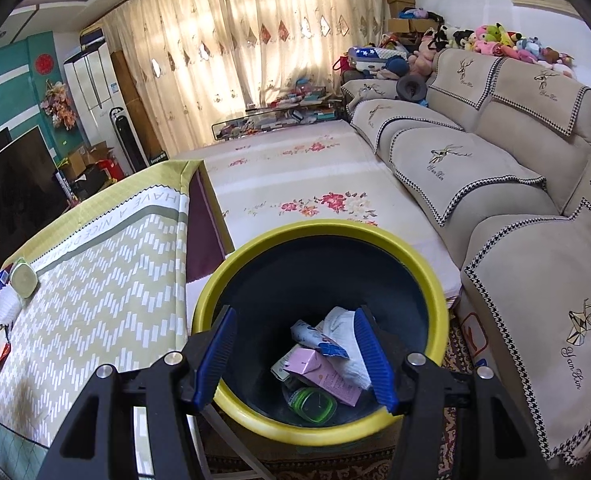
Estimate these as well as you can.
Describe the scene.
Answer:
Two dark gripper fingers with blue pads reach toward a round bin holding a few discarded items. Around it are a table with a patterned cloth and a large beige sofa with covers. Patterned curtains, a floral-covered surface and a pile of plush toys are in the background.
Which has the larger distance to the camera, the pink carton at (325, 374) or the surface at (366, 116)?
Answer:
the surface at (366, 116)
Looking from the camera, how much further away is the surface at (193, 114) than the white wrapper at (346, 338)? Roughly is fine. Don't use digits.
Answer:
two hundred eleven centimetres
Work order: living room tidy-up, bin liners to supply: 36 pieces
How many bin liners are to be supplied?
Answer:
36 pieces
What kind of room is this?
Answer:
A cluttered living room
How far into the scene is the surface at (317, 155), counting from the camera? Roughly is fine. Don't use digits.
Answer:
one hundred sixty-one centimetres
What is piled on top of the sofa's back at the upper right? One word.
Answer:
Toys
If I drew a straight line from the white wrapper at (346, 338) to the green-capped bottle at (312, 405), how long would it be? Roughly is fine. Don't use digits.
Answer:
eleven centimetres
